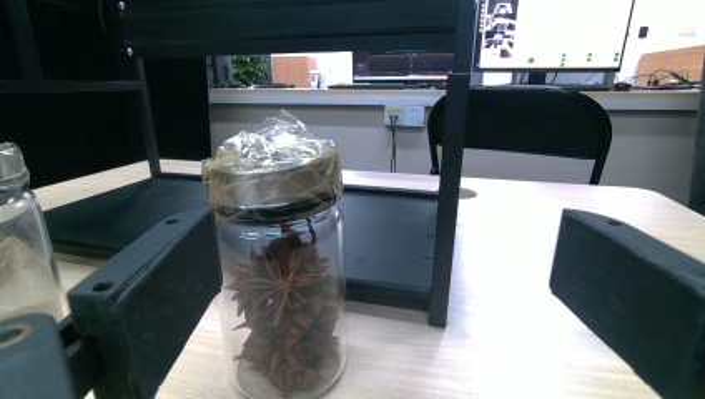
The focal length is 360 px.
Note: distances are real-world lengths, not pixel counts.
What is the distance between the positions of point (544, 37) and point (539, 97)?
102.0 centimetres

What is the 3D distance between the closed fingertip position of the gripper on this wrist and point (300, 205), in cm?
4.5

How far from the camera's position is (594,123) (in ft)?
3.012

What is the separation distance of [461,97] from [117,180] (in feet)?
2.032

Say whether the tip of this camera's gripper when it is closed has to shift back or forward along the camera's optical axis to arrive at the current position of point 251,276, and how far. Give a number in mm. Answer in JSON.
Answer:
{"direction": "forward", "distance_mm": 42}

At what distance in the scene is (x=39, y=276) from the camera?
0.660 feet

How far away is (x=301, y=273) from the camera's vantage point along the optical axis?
15.8 centimetres

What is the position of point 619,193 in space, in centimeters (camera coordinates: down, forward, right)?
(-1.0, 50.7, 37.7)

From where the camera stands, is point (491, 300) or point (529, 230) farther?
point (529, 230)

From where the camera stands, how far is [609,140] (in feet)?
3.037

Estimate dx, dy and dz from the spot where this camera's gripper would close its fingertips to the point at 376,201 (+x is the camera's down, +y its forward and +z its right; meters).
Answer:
(-0.005, 0.326, 0.021)

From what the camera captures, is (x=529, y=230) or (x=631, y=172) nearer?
(x=529, y=230)

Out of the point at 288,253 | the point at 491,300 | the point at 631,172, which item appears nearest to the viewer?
the point at 288,253

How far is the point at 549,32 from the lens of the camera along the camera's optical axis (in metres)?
1.706

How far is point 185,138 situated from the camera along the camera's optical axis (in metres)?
1.598

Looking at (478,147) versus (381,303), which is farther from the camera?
(478,147)

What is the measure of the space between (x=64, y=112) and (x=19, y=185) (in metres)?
1.350

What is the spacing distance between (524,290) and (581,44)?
6.141 feet

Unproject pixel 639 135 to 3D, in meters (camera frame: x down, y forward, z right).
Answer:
(-0.263, 1.451, 1.161)

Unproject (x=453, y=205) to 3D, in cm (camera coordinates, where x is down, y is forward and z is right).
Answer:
(0.3, 20.0, 5.6)

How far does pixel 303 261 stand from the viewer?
6.17 inches

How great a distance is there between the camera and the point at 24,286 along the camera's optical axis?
0.195 metres

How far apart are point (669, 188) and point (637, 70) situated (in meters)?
0.734

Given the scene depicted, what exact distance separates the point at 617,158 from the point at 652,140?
0.134 metres

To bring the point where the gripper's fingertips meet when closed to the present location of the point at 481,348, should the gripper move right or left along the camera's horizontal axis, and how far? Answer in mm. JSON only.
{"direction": "right", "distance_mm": 68}

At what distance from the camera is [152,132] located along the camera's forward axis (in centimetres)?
55.2

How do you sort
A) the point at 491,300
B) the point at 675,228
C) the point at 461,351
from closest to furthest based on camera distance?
1. the point at 461,351
2. the point at 491,300
3. the point at 675,228
